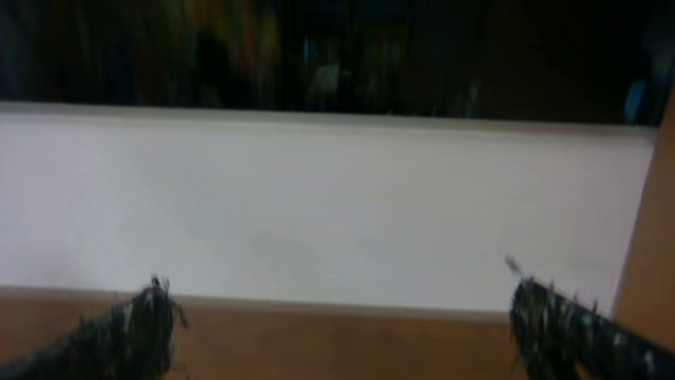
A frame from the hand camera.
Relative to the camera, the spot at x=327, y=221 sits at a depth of 63.6 centimeters.
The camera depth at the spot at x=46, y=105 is 59.9 centimeters.
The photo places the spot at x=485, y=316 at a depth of 66.7 centimeters.
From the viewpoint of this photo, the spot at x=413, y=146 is 59.1 centimeters away.
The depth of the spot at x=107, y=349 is 7.0 centimeters.
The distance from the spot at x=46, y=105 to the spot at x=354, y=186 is 56.4 centimeters.
